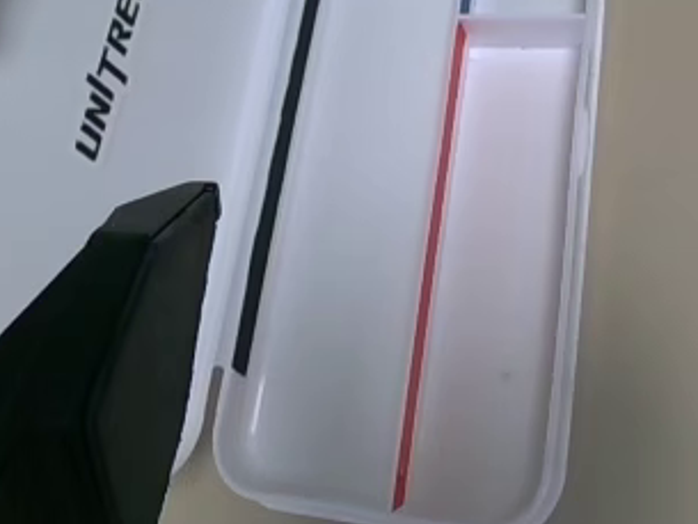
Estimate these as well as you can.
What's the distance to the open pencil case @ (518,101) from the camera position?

23.7 centimeters.

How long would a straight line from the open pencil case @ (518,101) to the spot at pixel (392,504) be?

10.8 centimeters.

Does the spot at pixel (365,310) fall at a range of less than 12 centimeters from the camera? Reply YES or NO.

NO.

